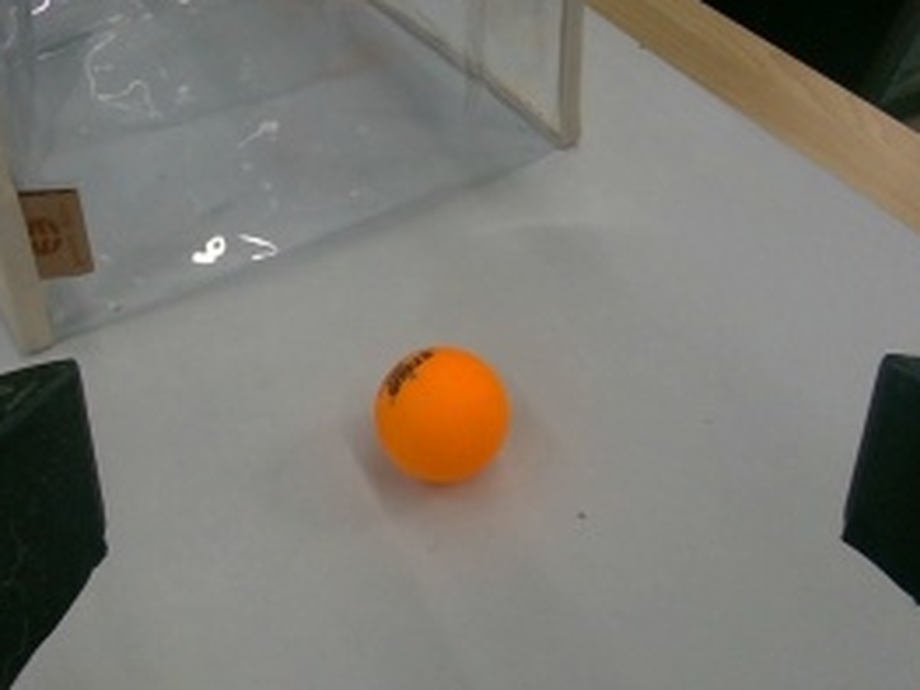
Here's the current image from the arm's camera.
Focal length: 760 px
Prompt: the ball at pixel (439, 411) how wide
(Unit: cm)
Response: Approximately 4 centimeters.

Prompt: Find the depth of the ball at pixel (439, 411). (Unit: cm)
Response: It's roughly 21 centimeters from the lens.

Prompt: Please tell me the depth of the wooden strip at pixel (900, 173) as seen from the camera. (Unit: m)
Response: 0.37 meters or so.

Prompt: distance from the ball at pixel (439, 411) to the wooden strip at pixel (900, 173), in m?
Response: Around 0.30 meters.

